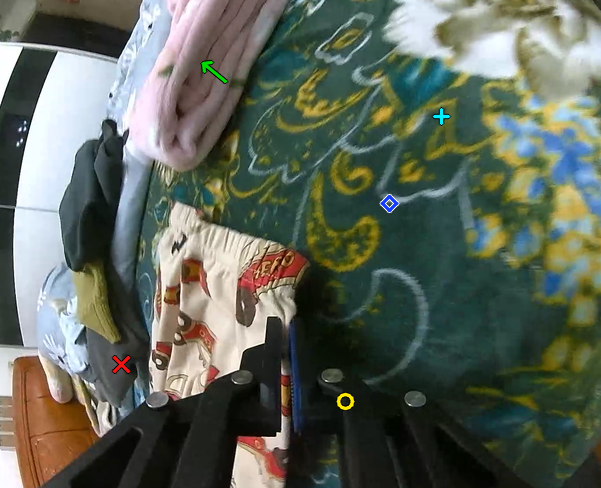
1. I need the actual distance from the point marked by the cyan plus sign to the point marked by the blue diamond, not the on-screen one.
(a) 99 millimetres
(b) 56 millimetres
b
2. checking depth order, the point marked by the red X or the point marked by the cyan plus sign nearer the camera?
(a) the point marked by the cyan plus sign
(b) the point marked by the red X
a
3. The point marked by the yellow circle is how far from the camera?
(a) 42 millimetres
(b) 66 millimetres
b
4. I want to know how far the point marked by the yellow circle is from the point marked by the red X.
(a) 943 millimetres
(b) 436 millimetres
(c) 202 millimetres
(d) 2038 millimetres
b
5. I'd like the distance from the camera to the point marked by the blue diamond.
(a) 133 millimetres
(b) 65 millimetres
a
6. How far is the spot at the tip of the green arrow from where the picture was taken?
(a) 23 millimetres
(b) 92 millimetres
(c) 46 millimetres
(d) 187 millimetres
d
